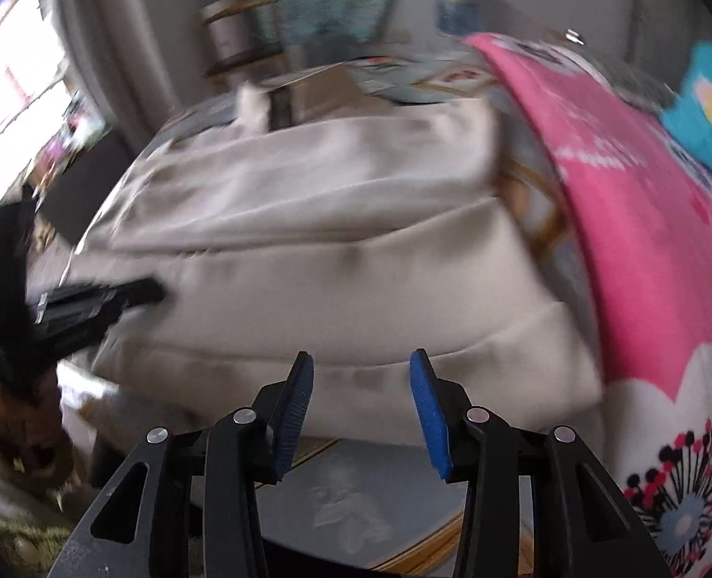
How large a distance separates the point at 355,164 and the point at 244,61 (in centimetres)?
126.5

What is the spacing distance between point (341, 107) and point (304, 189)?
16.7 cm

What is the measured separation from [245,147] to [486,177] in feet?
0.829

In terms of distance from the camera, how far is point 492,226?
16.5cm

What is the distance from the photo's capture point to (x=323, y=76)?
294 mm

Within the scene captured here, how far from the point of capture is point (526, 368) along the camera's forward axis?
4.87 inches

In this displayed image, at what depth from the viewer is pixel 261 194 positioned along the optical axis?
23.9cm

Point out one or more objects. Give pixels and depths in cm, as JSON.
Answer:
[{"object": "patterned bed sheet", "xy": [353, 501], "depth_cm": 12.3}]

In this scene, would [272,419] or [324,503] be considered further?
[324,503]

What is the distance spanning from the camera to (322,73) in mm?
293

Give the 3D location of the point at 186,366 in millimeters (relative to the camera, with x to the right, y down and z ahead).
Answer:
(-104, 48, 156)

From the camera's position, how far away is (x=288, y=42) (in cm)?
128.8

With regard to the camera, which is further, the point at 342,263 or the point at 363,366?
the point at 342,263

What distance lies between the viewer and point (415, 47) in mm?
1337

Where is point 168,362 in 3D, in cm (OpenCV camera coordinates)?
(-11.9, 4.7, 15.7)

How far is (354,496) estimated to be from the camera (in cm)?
12.4

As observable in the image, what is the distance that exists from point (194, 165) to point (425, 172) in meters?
0.266

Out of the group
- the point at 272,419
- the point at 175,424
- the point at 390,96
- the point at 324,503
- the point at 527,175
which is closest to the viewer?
the point at 272,419
